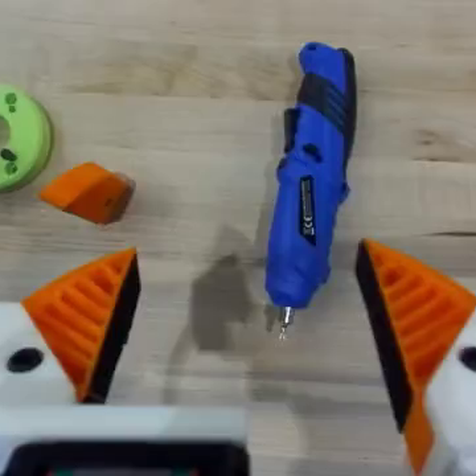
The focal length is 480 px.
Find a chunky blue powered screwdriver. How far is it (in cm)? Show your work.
Pixel: (320, 118)
Endpoints: (298, 309), (328, 46)
Size in pixels = sqrt((328 - 298)**2 + (309 - 46)**2) = 265 px
Physical size ~ 20.0 cm
Distance = focal length * physical size / size in pixels = 480 * 20.0 / 265 = 36.2 cm
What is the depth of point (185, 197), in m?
0.40
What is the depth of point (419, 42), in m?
0.41
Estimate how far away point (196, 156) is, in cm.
40.1
